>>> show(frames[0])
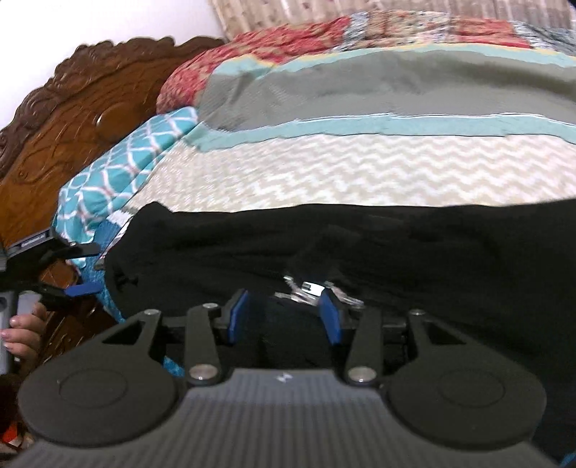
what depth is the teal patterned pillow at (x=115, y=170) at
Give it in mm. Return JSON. {"value_mm": 655}
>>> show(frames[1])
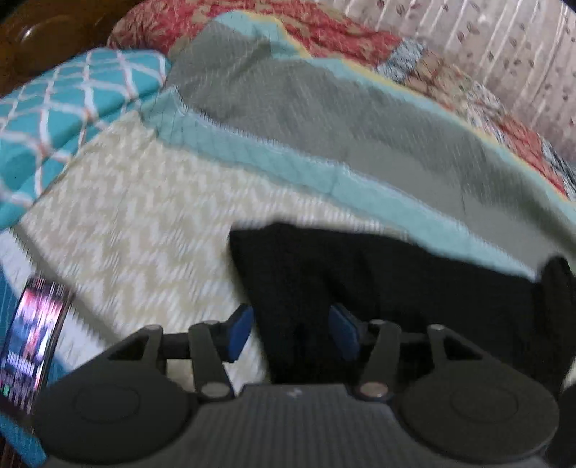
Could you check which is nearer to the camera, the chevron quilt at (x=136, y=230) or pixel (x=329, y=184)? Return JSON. {"value": "chevron quilt at (x=136, y=230)"}
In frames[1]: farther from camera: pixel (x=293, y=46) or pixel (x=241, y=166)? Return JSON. {"value": "pixel (x=293, y=46)"}
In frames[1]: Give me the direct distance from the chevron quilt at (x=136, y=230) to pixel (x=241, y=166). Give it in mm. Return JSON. {"value_mm": 174}
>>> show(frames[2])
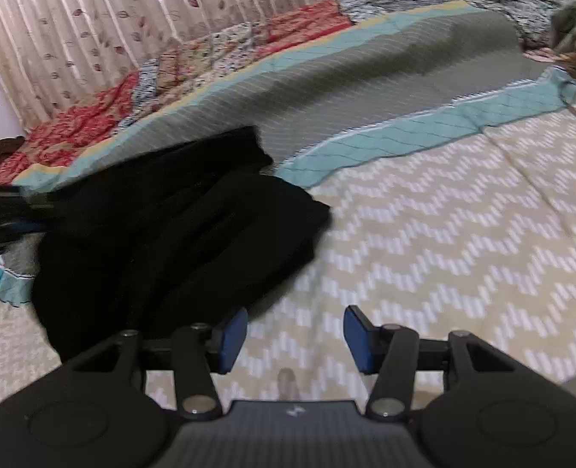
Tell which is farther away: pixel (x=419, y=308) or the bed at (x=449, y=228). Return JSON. {"value": "bed at (x=449, y=228)"}
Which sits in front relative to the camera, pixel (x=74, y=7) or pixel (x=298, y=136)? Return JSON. {"value": "pixel (x=298, y=136)"}
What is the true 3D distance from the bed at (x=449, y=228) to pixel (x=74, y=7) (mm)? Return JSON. {"value_mm": 1510}
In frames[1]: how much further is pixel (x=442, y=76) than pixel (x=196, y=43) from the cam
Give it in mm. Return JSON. {"value_mm": 215}
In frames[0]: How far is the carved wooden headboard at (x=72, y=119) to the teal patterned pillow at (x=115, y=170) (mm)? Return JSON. {"value_mm": 370}
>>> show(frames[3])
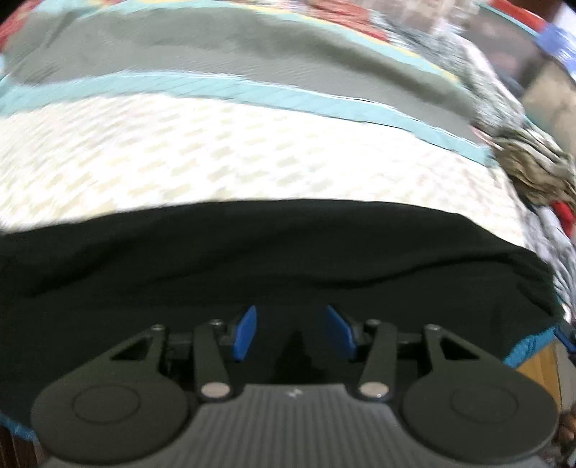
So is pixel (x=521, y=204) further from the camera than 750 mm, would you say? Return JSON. {"value": false}
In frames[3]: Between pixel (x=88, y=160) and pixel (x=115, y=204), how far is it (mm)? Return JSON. {"value_mm": 84}
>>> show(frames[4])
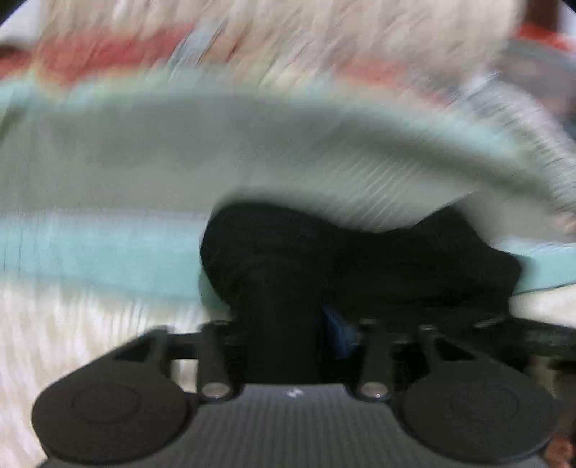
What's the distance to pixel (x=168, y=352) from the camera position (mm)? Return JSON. {"value_mm": 78}
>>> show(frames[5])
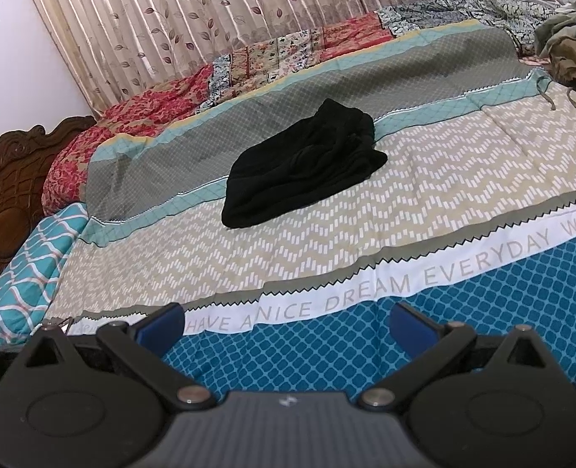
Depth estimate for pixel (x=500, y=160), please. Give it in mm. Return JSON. {"value_mm": 326}
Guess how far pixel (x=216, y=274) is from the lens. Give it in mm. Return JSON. {"value_mm": 428}
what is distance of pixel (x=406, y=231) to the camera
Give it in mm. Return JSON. {"value_mm": 323}
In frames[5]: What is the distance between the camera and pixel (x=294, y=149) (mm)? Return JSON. {"value_mm": 514}
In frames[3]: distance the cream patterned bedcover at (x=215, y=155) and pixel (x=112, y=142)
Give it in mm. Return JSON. {"value_mm": 135}
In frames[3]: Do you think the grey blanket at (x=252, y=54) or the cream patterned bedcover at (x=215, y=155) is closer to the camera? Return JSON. {"value": "cream patterned bedcover"}
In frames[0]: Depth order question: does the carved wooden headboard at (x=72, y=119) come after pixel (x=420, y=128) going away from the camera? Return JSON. {"value": true}
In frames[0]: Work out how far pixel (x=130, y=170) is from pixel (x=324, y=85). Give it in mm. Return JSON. {"value_mm": 590}
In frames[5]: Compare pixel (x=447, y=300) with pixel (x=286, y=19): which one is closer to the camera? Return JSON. {"value": "pixel (x=447, y=300)"}
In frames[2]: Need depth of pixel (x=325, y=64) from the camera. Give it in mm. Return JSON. {"value_mm": 476}
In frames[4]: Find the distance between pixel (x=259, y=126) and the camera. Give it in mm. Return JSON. {"value_mm": 308}
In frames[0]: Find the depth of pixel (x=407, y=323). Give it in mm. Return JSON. {"value_mm": 84}
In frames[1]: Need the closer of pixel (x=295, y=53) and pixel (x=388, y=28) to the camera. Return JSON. {"value": "pixel (x=295, y=53)"}
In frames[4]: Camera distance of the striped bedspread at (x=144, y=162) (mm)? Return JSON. {"value_mm": 285}
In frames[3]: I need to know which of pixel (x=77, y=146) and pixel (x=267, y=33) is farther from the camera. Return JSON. {"value": "pixel (x=267, y=33)"}
